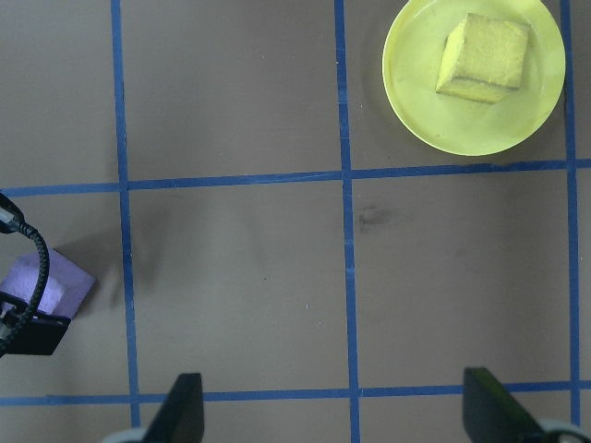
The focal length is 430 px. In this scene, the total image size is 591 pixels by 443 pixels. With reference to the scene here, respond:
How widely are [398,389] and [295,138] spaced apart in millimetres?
294

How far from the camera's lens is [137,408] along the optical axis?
1.561 feet

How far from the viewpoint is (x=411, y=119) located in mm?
443

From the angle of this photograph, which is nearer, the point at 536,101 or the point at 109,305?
the point at 536,101

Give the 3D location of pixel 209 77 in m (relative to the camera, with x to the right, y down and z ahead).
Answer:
(-0.096, -0.153, 0.456)

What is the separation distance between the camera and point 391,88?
438 millimetres

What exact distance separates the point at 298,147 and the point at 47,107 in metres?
0.28

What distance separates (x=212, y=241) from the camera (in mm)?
464

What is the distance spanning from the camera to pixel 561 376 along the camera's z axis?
45.7 centimetres

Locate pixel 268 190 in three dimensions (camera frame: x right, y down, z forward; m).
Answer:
(-0.033, -0.033, 0.459)

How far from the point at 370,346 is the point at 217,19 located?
1.269ft

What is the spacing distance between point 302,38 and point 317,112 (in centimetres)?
7.9

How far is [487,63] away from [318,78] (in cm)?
16.4

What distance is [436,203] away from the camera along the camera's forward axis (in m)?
0.45

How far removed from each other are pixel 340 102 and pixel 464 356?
30.3 centimetres

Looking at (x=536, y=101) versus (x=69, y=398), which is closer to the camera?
(x=536, y=101)

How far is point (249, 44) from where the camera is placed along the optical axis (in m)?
0.45

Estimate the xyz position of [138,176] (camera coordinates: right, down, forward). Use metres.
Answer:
(-0.175, -0.048, 0.463)

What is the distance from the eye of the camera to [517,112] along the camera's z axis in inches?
17.31

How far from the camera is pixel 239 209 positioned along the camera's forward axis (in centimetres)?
46.1
